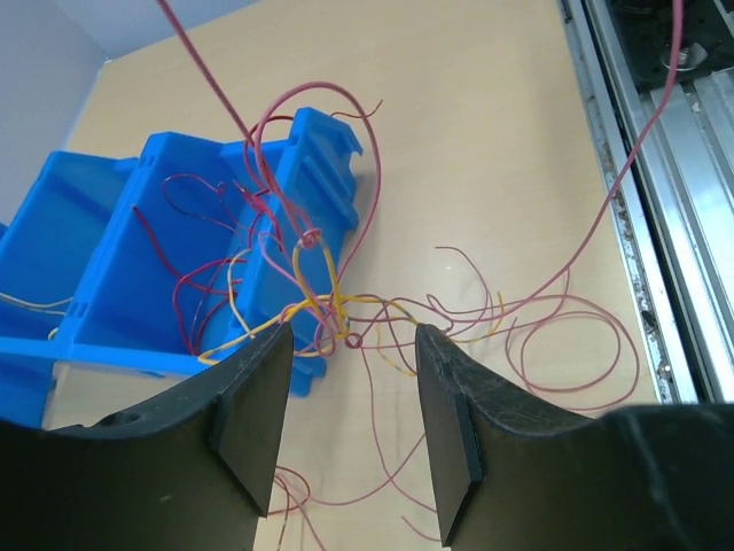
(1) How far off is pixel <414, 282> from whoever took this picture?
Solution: Somewhere near 0.360m.
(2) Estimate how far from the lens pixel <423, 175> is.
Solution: I'd estimate 0.405m.
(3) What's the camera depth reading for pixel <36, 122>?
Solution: Approximately 0.661m.
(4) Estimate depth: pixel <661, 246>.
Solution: Approximately 0.310m.
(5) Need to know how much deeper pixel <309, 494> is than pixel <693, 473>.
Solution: Pixel <309, 494> sits 0.284m further back.
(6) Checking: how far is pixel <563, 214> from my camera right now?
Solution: 0.340m, roughly.
